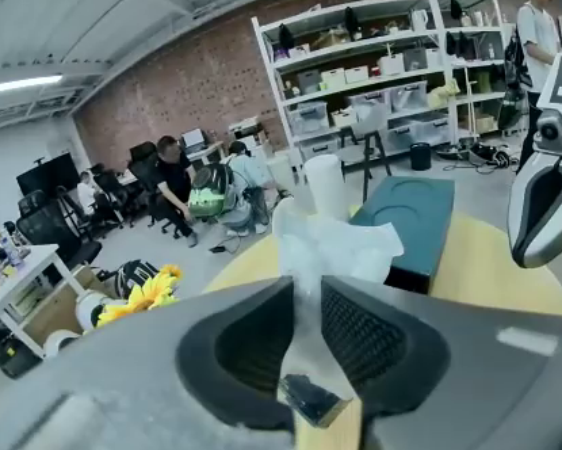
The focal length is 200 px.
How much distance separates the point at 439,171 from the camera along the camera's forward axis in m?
1.769

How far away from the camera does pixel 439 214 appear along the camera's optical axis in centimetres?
26.5

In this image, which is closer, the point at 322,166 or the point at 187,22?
the point at 322,166

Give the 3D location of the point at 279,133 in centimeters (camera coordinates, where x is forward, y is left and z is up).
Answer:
(276.8, 3.6, 132.1)

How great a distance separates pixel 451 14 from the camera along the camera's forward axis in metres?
1.026

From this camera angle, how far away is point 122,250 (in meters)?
2.536

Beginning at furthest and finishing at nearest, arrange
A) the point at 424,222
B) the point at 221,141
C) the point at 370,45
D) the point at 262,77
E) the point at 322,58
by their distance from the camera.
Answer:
the point at 221,141, the point at 262,77, the point at 322,58, the point at 370,45, the point at 424,222

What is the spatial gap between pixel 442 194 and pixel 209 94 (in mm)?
3254

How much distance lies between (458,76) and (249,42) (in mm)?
2857

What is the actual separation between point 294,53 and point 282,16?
865 mm

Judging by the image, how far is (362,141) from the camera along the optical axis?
1888 millimetres

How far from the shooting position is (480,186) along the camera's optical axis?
1.364 m

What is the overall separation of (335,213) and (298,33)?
8.880 ft

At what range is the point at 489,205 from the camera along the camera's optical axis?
118.8 cm

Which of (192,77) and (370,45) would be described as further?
(192,77)

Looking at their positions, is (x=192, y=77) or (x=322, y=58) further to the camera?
(x=192, y=77)

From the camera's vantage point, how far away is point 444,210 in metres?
0.266

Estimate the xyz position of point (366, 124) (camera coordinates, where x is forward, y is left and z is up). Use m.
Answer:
(1.656, -0.804, 0.932)

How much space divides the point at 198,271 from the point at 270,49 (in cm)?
263.3

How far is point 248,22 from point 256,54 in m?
0.501

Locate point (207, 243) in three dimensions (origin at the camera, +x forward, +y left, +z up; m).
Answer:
(2.066, 0.735, -0.198)

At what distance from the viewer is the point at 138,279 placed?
1249mm

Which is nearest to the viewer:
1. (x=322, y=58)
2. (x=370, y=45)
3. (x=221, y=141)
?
(x=370, y=45)
